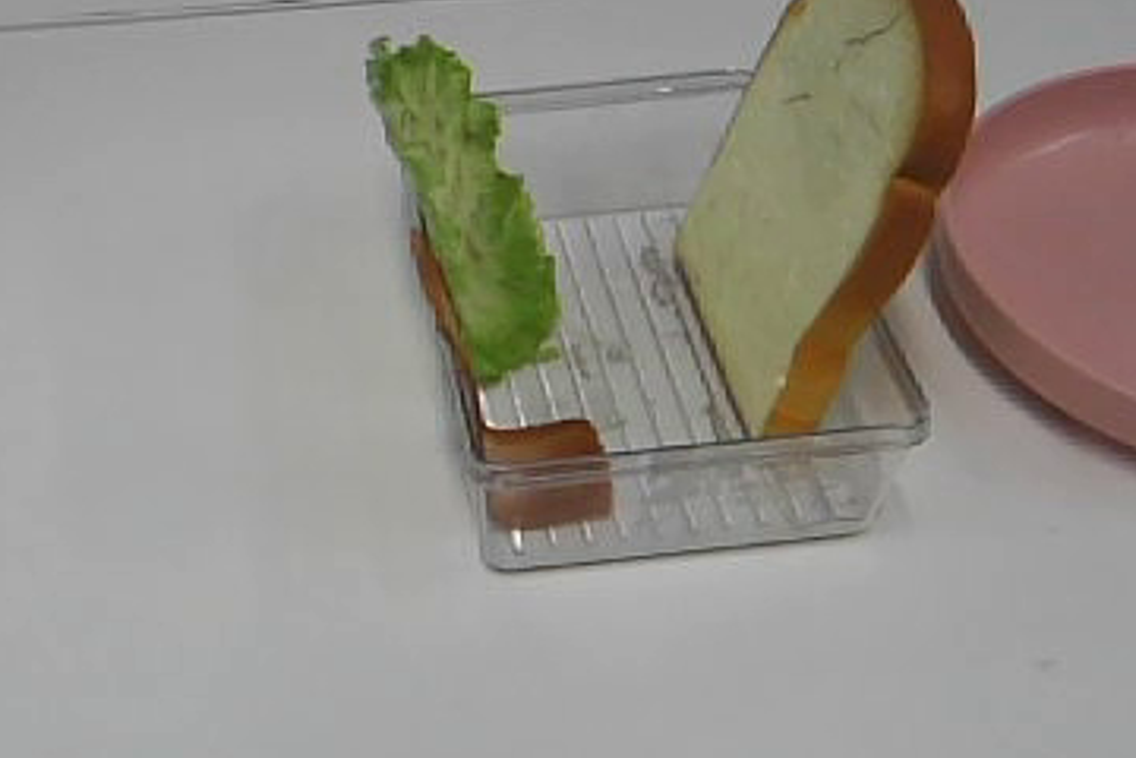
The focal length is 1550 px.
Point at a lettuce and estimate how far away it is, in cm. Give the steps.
Position in the image: (481, 216)
Endpoints: (414, 47), (530, 361)
Span in the image = √((530 − 414)² + (361 − 47)²) = 335 px
Actual span ≈ 10.9 cm
Depth = focal length × actual span ÷ span in the image = 1550 × 10.9 ÷ 335 = 50.4 cm
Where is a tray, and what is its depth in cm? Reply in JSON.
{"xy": [613, 153], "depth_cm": 57.5}
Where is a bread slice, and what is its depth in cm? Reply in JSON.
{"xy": [809, 222], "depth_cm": 47.1}
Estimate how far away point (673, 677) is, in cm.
44.8
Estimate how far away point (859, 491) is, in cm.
46.4
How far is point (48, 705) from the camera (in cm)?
44.4
